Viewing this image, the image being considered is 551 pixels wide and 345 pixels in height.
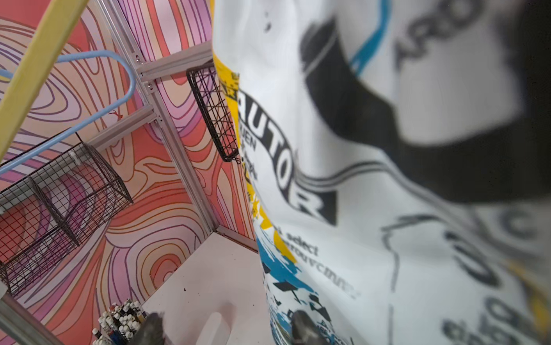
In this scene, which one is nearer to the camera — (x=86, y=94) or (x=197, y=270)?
(x=86, y=94)

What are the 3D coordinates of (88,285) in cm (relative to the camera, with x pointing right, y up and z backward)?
(-44.5, -25.2, -54.8)

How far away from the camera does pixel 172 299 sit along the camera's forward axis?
60.6 cm

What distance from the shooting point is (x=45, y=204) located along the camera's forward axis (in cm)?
44.3

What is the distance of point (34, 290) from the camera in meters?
0.466

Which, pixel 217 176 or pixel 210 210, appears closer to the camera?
pixel 217 176

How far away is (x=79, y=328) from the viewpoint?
540 mm

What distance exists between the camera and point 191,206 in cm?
75.0

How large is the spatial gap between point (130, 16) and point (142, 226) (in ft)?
1.521

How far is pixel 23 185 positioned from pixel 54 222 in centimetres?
9.2

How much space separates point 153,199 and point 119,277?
0.203 metres

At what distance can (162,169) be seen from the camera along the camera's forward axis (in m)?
0.667

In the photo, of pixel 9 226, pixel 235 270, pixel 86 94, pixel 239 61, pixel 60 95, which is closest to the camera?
pixel 239 61

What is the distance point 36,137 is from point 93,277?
325 mm

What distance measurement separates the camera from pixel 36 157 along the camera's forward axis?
1.471 feet

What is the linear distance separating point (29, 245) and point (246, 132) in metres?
0.599

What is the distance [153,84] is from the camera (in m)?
0.593

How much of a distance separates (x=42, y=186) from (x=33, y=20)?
0.981 feet

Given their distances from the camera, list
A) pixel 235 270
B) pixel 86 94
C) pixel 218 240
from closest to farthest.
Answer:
pixel 86 94, pixel 235 270, pixel 218 240

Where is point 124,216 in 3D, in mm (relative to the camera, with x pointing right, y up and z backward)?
(-381, -104, -601)

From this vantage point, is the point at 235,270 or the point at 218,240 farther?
the point at 218,240

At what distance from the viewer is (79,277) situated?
1.742ft

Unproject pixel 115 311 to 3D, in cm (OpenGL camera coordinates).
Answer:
(-25.8, -21.0, -37.8)
